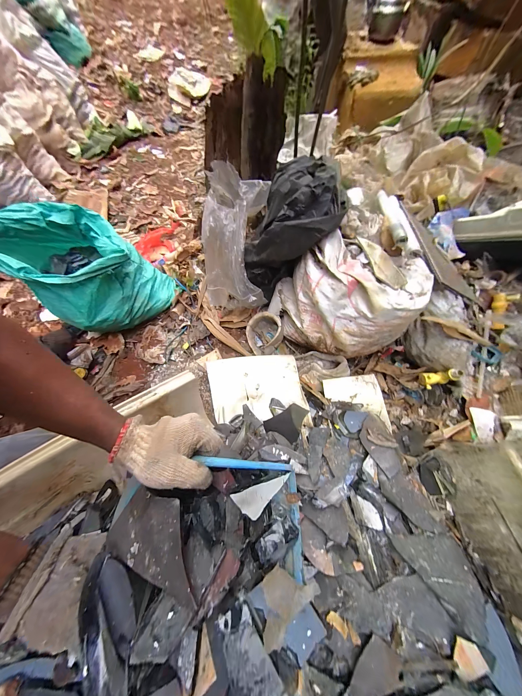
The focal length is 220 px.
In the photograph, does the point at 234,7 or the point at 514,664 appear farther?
the point at 234,7

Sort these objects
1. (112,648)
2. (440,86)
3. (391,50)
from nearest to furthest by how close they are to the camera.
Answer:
(112,648) → (391,50) → (440,86)

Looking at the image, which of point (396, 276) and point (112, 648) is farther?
point (396, 276)

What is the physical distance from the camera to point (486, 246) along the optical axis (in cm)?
64.2

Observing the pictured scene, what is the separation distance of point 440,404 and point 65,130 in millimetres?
2529

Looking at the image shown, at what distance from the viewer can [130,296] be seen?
77.1 cm

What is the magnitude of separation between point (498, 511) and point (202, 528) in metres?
0.524

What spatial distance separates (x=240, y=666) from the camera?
0.672 feet

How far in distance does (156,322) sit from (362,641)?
970 millimetres

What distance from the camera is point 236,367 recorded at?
0.659 meters

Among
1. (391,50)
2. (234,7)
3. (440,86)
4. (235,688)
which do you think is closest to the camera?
(235,688)

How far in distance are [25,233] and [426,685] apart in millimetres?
1339

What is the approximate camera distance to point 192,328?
0.832 meters

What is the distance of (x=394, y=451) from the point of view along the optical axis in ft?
1.770

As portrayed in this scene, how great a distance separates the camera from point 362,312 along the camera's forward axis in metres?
0.502

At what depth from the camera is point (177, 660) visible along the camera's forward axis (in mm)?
230

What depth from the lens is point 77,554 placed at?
28.1 cm

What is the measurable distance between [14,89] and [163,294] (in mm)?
1575

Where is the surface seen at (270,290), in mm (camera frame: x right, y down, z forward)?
(31, -178, 698)

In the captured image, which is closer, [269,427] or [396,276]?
[396,276]

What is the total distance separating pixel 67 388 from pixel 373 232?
0.650m

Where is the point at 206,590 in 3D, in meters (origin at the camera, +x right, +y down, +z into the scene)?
(-0.059, 0.260, 0.240)

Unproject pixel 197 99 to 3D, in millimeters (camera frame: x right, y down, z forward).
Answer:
(-554, -2181, 1970)
